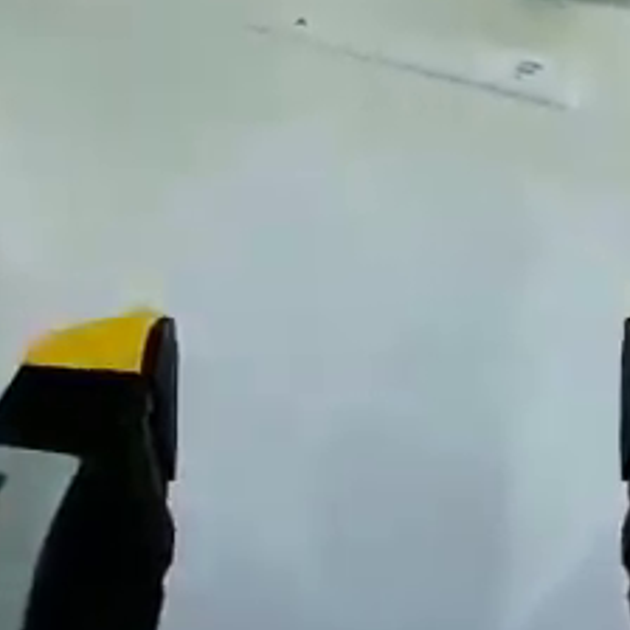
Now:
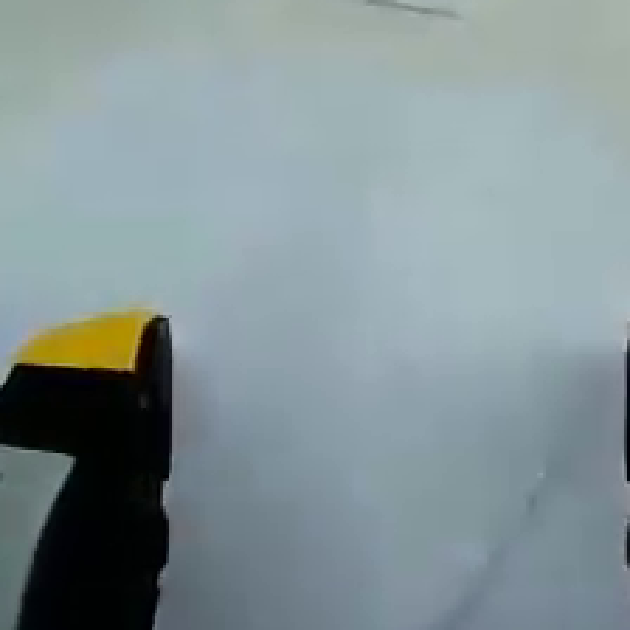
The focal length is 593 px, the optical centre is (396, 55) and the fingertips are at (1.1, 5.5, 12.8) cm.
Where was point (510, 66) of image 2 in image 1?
[605, 157]
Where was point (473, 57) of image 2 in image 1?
[574, 148]
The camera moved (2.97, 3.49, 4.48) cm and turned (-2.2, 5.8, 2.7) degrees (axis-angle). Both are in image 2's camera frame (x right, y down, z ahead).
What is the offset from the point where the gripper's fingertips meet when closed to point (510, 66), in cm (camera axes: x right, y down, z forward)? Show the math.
In image 1: (605, 157)
Lens distortion: too large to triangulate
Depth by eye ≈ 25.4 cm
Right of the camera = (x - centre x) × depth / focal length = (510 - 396) × 25.4 / 593 = 4.9 cm
Down from the camera = (y - centre y) × depth / focal length = (66 - 55) × 25.4 / 593 = 0.5 cm
Offset = (right, down, depth) - fingertips = (4.9, 0.5, 25.4) - (1.1, 5.5, 12.8) = (3.8, -5.0, 12.6) cm
If I closed now, would that point be between the fingertips? no
